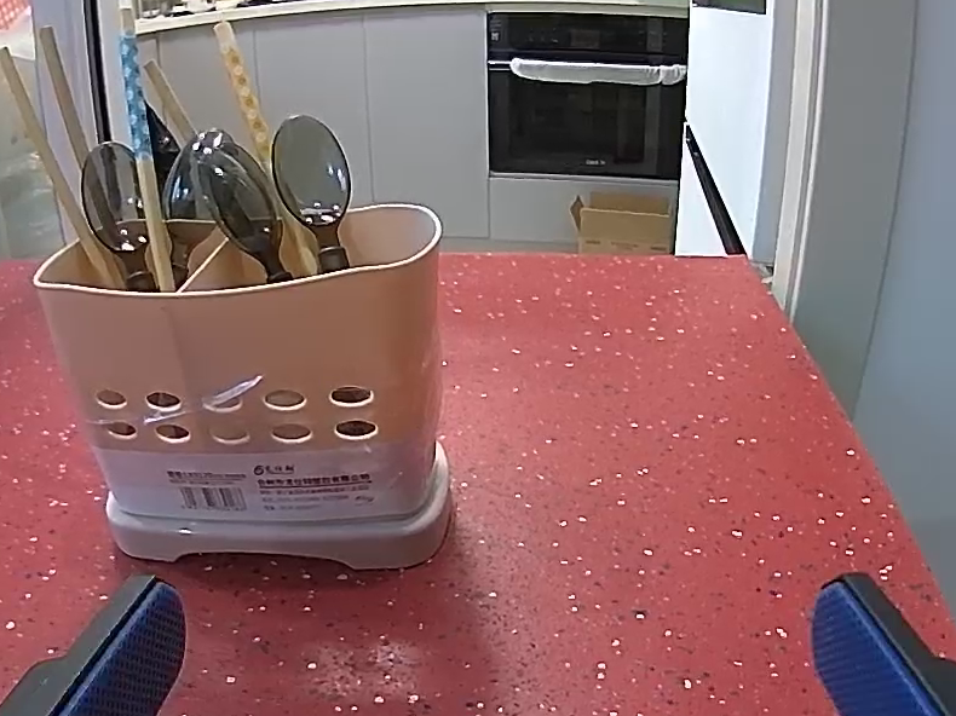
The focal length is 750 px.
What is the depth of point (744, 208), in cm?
69.7
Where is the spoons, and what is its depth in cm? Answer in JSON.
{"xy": [310, 174], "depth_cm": 29.7}
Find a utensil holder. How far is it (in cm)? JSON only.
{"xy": [243, 380], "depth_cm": 25.4}
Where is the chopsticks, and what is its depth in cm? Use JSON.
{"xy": [40, 142], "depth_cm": 26.9}
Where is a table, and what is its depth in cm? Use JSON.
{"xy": [637, 416], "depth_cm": 40.0}
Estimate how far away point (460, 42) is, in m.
1.853
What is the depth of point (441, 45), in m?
1.862
